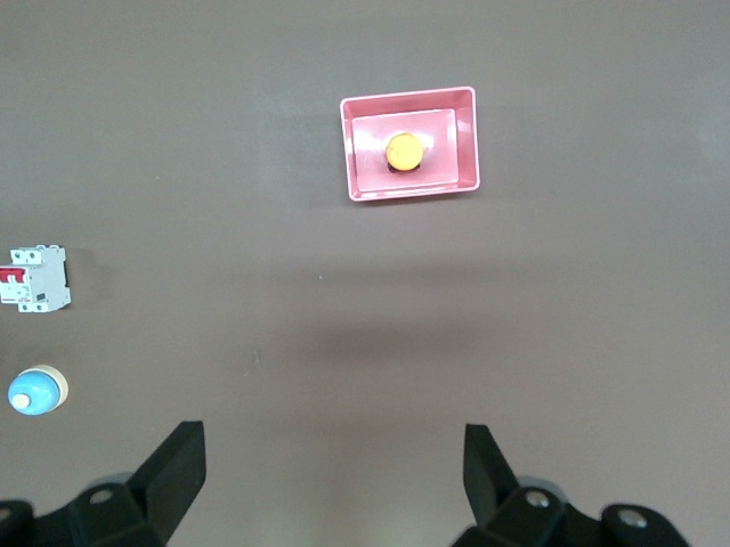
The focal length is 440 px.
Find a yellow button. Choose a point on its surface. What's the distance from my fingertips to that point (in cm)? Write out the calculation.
Where the fingertips would meet: pixel (338, 435), depth ≈ 16.4 cm
Yellow button: pixel (404, 150), depth ≈ 46.1 cm
Forward = object depth - fingertip depth = 46.1 - 16.4 = 29.7 cm
Right of the fingertips ≈ 4.9 cm
Down from the fingertips ≈ -19.0 cm
Straight-line distance = √(forward² + right² + down²) = √(29.7² + 4.9² + (-19.0)²) = 35.6 cm
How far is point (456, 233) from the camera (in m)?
0.560
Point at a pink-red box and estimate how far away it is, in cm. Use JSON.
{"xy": [408, 96], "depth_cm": 47.3}
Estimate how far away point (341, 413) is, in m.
0.599
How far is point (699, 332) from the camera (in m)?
0.582
